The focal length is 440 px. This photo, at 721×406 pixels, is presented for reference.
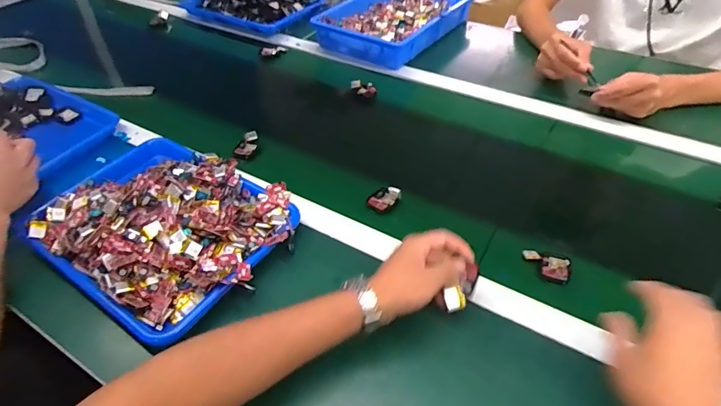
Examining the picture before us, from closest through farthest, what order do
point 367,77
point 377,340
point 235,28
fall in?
point 377,340 → point 235,28 → point 367,77

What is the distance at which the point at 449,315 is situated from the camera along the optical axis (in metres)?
0.50

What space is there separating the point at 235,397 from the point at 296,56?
2.649 feet

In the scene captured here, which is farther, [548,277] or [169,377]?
[548,277]

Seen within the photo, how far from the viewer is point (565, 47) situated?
2.625ft

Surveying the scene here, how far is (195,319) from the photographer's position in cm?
50.1

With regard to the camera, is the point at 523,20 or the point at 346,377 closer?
the point at 346,377

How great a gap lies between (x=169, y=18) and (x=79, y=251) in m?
0.83

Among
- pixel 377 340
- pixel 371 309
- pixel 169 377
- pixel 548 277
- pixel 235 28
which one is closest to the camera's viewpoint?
pixel 169 377

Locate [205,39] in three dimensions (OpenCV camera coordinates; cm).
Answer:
(-44.7, -47.3, 128.2)

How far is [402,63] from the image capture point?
0.92 m

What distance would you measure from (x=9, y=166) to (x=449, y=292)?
568 millimetres

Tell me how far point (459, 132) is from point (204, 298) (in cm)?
51.0

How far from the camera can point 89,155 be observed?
0.75 meters

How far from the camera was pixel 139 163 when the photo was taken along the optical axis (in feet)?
2.34

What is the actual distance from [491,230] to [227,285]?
357mm

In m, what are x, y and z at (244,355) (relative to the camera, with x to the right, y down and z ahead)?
(-0.106, 0.139, 0.406)

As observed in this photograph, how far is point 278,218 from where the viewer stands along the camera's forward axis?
0.59 m

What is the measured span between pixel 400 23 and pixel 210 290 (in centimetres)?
77.3

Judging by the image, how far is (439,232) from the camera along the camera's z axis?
0.49 m

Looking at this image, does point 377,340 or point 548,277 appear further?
point 548,277

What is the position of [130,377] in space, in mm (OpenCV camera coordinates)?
(-192, 145, 370)

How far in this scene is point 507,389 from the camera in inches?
17.85
